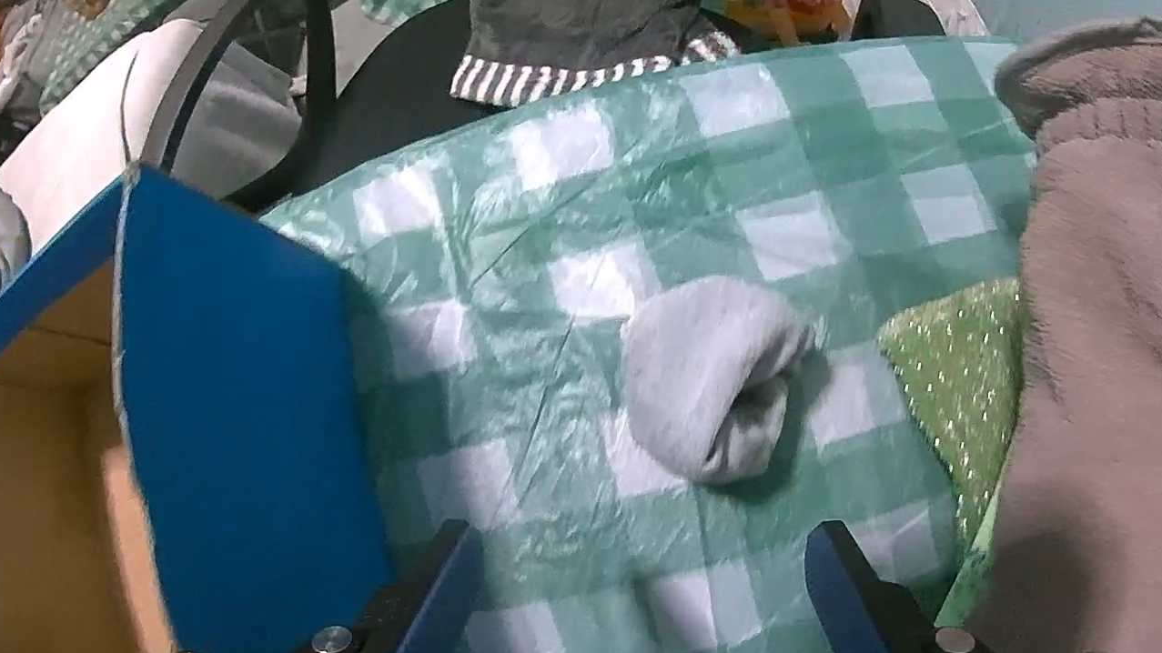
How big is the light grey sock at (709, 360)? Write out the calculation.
True span ~ 5.6 cm
Edges: (670, 469), (739, 280)
Apparent span = sqrt((739 - 670)**2 + (469 - 280)**2) = 201 px
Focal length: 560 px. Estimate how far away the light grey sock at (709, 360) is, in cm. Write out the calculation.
Depth = focal length * true span / apparent span = 560 * 5.6 / 201 = 15.6 cm
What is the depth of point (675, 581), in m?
0.18
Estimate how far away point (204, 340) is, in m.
0.11
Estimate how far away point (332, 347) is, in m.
0.18
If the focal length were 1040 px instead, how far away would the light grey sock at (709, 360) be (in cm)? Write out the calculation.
Depth = focal length * true span / apparent span = 1040 * 5.6 / 201 = 29.0 cm
